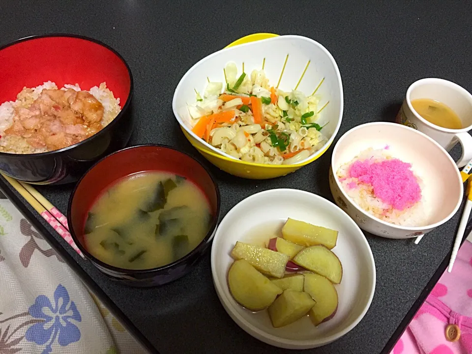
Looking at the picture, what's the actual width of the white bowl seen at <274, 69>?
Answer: Around 14.8 centimetres
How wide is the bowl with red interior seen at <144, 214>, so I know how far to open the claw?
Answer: Around 11.6 centimetres
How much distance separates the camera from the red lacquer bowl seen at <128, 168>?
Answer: Around 40.0 centimetres
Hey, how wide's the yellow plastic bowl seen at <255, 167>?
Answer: Around 12.1 centimetres
